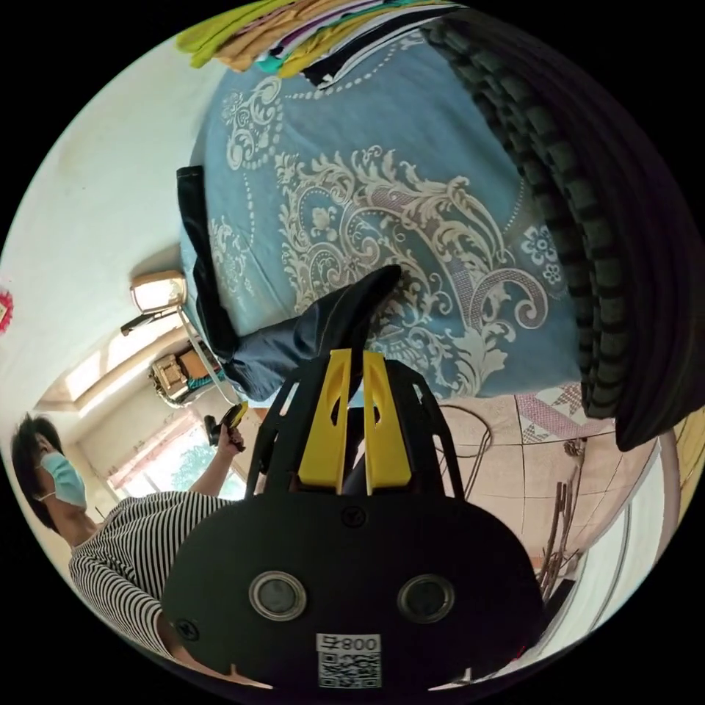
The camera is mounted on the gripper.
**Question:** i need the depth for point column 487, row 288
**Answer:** approx. 0.232 m

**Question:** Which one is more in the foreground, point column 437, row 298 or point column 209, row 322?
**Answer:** point column 437, row 298

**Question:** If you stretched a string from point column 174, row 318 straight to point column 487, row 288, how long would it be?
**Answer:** approx. 2.971 m

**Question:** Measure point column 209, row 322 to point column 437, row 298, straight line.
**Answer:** approx. 1.061 m

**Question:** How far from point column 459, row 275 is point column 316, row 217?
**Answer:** approx. 0.281 m

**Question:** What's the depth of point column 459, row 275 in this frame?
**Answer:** approx. 0.249 m

